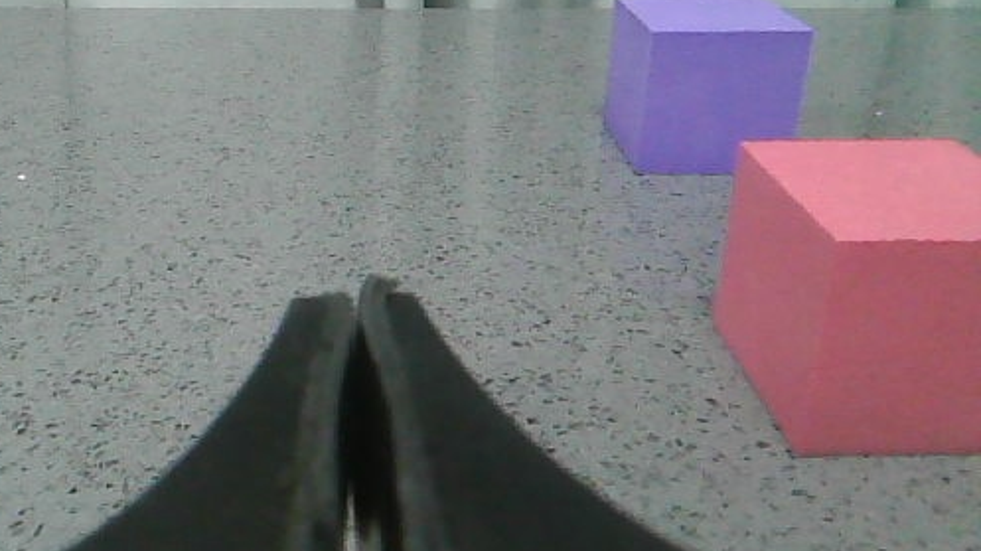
Q1. How far does the pink-red block at (847, 305) sit to either side of the jaws (centimetres)? Leave out the unit. Positive means right.
A1. 11.5

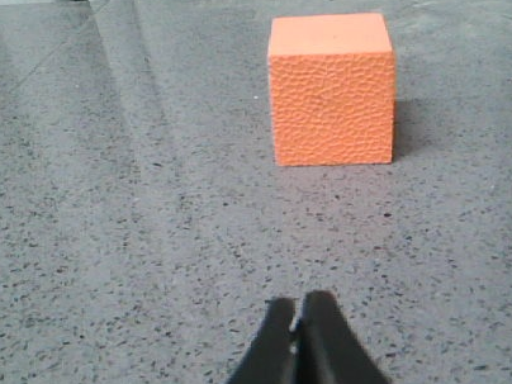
Q2. How far does the orange block at (332, 62) sit to either side of the jaws (centimetres)? Leave out the unit. Count right as positive.
A2. 1.4

